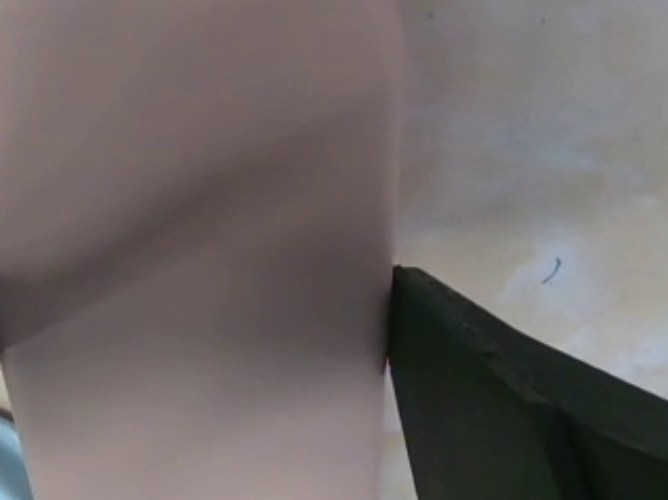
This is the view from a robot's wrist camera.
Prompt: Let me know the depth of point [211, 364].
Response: Approx. 14.2cm.

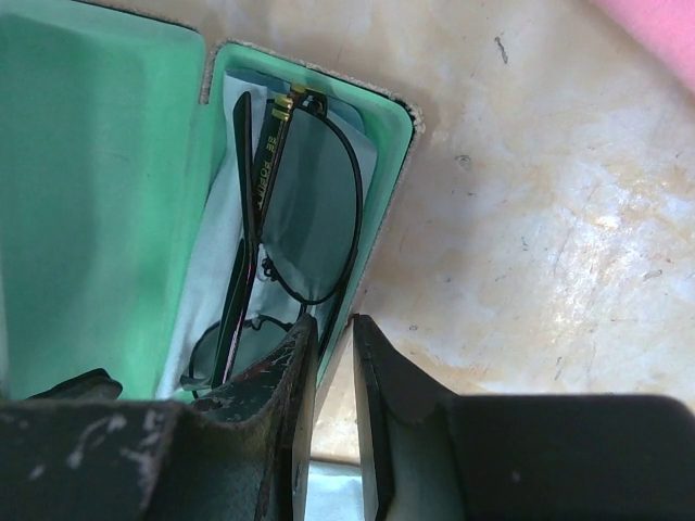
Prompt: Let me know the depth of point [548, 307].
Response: Approx. 13.4cm.

